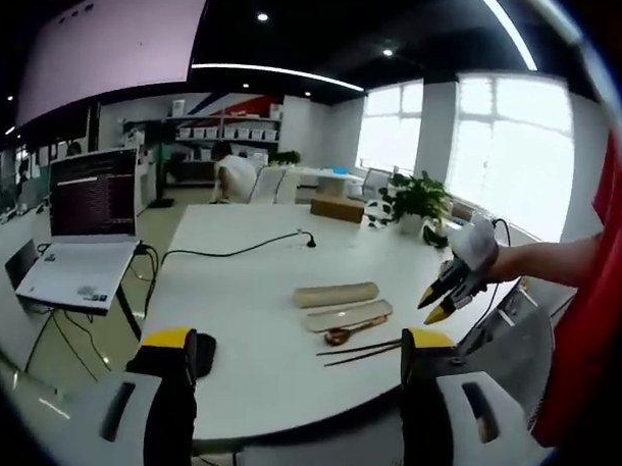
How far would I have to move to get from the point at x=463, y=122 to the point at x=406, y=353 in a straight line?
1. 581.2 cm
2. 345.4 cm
2.
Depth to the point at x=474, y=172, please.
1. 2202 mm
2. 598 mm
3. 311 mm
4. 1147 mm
1.
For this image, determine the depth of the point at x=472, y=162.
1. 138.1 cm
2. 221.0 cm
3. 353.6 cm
2.
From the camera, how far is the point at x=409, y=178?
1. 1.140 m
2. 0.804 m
1.
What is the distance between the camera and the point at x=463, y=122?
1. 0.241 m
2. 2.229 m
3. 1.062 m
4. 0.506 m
2.
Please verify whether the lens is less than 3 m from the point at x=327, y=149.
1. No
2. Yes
1.
